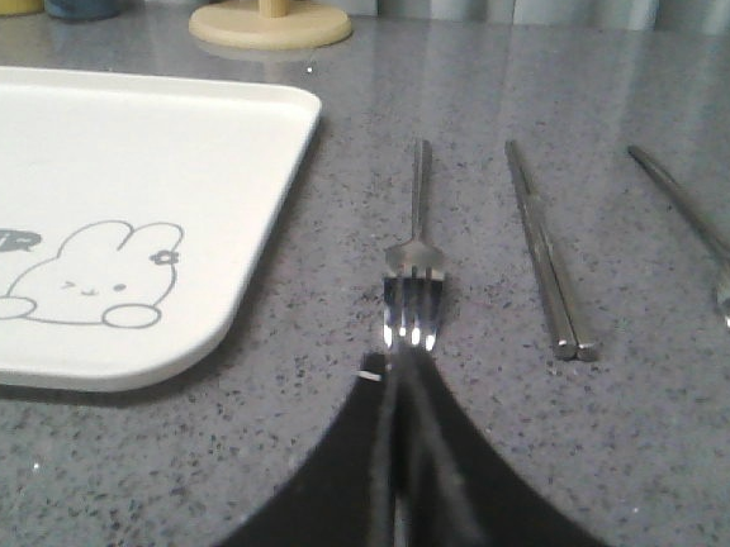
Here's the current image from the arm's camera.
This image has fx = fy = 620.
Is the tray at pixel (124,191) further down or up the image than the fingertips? up
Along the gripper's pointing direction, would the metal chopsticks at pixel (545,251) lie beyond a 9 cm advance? yes
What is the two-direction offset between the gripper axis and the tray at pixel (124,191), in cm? 13.4 left; 2.0 down
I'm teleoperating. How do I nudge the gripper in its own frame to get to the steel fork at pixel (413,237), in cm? 0.8 right; 3.2 down; 16.5 forward
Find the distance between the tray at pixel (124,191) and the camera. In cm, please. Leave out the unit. 30.8
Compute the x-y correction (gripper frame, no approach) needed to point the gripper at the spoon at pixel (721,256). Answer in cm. 14.5 right; 4.0 down
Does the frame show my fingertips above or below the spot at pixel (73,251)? below
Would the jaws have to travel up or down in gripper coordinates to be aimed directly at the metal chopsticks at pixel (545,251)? down
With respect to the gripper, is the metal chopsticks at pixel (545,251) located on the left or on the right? right
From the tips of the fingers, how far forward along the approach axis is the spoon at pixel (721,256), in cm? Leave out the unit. 16.2
